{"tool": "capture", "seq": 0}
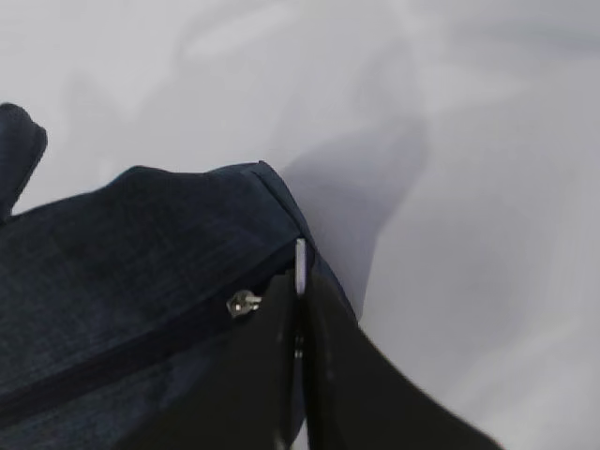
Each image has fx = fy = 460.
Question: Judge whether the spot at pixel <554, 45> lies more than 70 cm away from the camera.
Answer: No.

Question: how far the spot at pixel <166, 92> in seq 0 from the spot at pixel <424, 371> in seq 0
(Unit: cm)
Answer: Around 29.9 cm.

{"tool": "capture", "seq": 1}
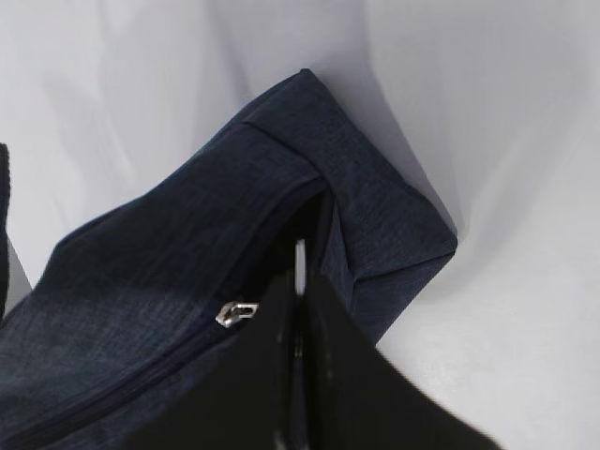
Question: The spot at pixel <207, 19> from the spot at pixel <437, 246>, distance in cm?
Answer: Around 21.0 cm.

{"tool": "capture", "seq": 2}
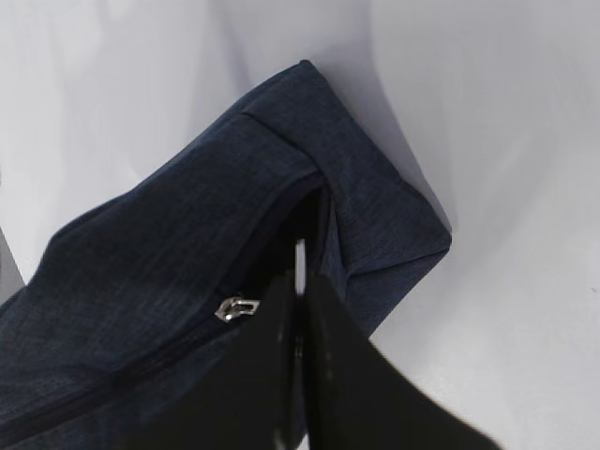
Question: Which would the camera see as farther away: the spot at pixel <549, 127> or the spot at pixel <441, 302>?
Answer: The spot at pixel <441, 302>.

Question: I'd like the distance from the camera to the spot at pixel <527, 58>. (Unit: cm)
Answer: Around 20.1 cm.

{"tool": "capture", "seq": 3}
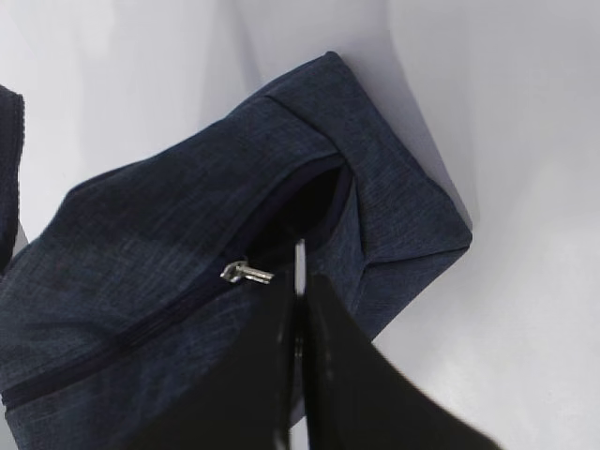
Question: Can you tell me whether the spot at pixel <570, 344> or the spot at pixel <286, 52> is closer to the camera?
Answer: The spot at pixel <570, 344>.

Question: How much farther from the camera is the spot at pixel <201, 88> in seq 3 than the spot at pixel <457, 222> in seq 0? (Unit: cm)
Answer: 6.0 cm.

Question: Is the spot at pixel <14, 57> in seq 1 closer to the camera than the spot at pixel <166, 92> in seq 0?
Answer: No.

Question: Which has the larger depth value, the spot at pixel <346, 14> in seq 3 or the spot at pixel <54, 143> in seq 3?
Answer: The spot at pixel <54, 143> in seq 3.

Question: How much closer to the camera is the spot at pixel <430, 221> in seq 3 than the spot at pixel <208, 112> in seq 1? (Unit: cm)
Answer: 10.6 cm.

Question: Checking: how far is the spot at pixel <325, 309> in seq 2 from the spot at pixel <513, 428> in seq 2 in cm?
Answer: Around 23.2 cm.

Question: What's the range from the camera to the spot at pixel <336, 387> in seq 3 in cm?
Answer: Around 7.0 cm.

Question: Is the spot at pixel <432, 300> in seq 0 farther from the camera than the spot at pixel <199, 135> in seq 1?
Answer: No.

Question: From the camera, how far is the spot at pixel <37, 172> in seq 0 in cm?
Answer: Around 43.5 cm.

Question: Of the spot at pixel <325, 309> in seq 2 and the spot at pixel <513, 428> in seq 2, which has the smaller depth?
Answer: The spot at pixel <325, 309> in seq 2.

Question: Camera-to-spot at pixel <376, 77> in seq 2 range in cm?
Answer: Around 24.7 cm.

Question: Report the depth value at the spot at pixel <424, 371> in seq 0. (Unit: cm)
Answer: Around 28.1 cm.

